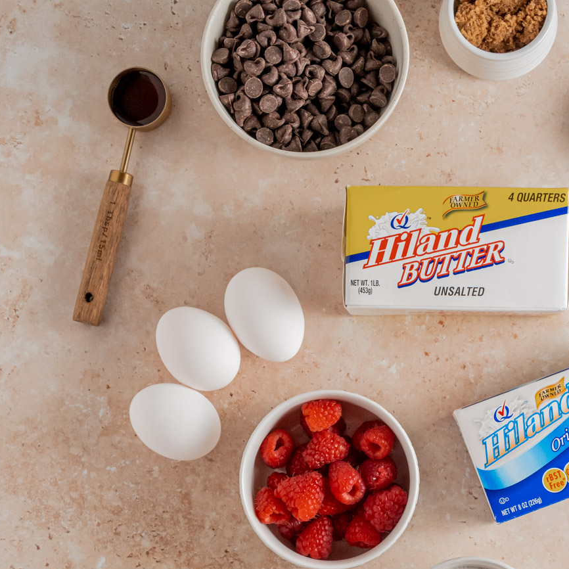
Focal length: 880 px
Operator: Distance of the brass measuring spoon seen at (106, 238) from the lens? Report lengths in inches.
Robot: approximately 20.1 in
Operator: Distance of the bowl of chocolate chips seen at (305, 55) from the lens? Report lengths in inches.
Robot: approximately 19.3 in
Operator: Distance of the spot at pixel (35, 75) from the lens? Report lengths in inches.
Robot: approximately 20.8 in
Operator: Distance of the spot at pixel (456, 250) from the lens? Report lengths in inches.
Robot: approximately 18.9 in
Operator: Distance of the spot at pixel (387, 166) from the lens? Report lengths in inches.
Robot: approximately 20.6 in
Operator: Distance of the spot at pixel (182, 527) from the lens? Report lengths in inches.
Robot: approximately 20.4 in
